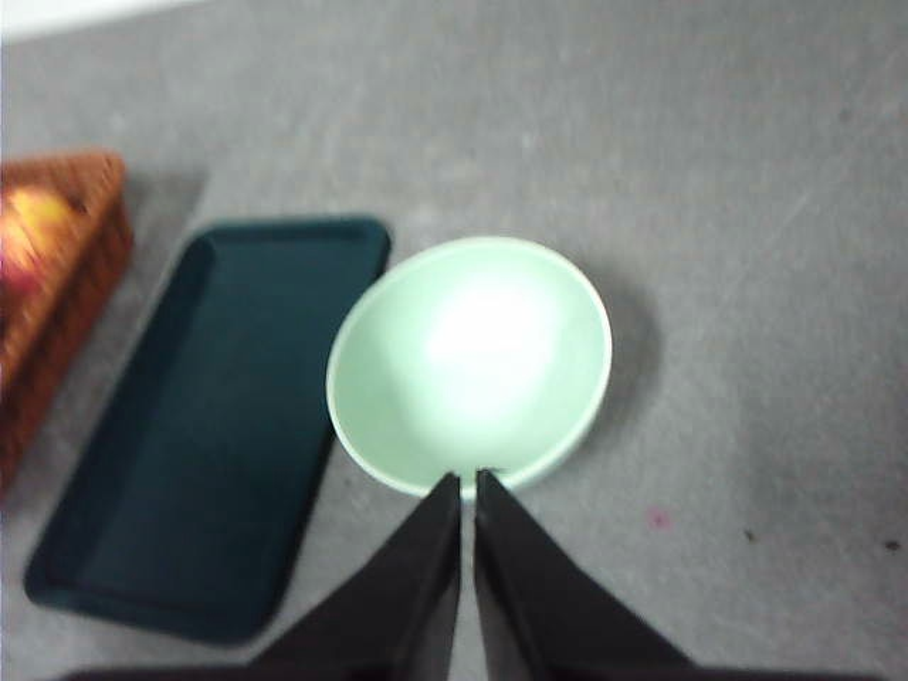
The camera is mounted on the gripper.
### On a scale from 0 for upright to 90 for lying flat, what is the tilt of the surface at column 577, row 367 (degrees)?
33 deg

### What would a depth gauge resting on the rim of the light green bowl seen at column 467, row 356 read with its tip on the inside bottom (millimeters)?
54 millimetres

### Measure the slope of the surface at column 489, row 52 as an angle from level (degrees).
0 deg

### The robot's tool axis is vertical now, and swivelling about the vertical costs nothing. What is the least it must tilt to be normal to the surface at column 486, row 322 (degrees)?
53 deg

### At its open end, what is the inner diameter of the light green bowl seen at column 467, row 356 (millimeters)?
131 millimetres

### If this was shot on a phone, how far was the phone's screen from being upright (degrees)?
55 deg

